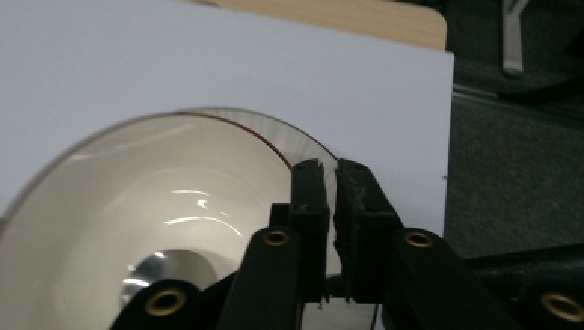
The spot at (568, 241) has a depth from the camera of 0.864 metres.
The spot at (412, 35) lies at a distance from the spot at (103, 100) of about 0.283 metres.
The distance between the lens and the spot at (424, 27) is 0.325 metres.
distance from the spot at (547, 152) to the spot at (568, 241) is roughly 0.293 metres
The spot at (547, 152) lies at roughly 1.014 metres from the camera.
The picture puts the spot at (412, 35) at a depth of 0.319 metres.
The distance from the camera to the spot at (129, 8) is 0.309 metres.
